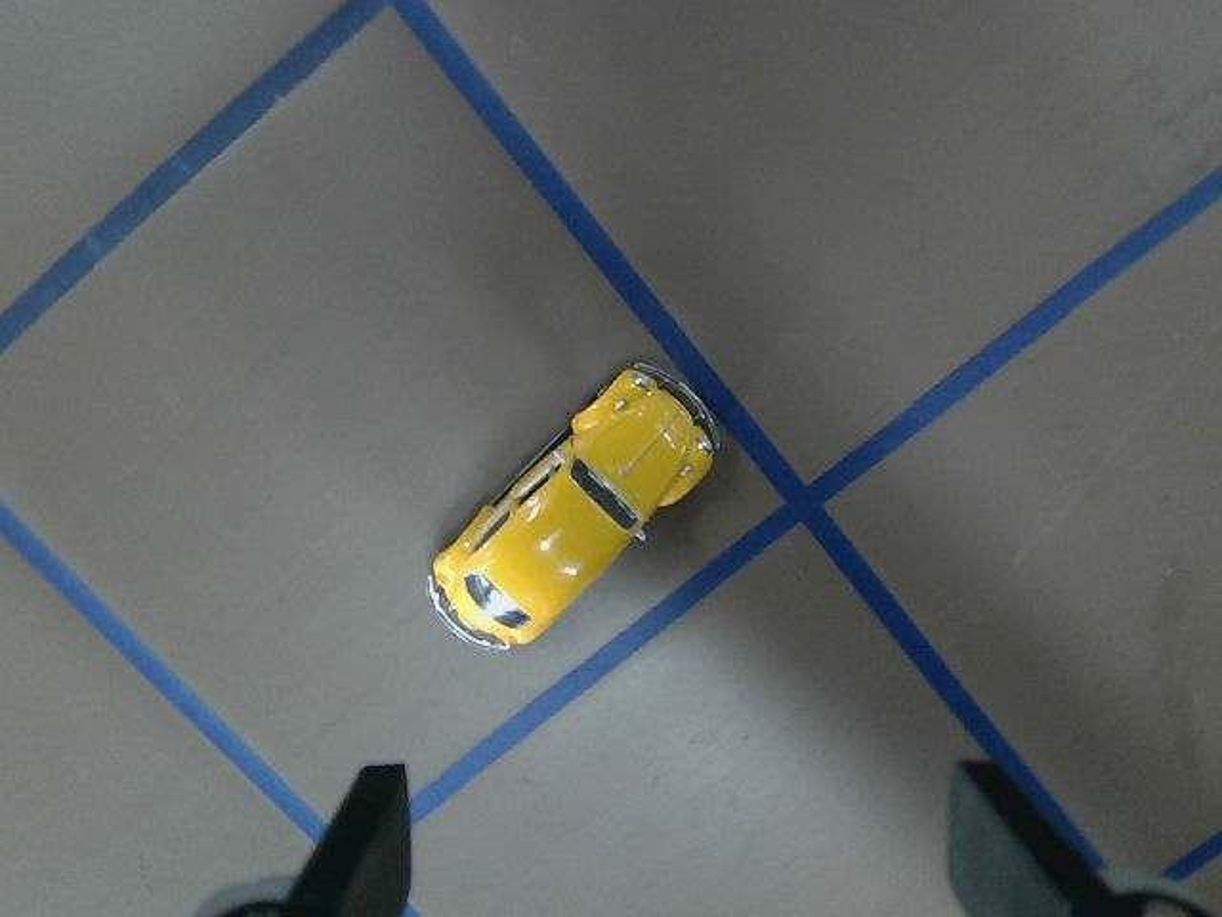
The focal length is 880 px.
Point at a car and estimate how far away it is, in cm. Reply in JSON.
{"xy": [642, 444], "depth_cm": 31.1}
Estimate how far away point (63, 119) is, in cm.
30.4
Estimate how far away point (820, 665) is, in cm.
36.1
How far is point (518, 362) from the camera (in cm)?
33.1
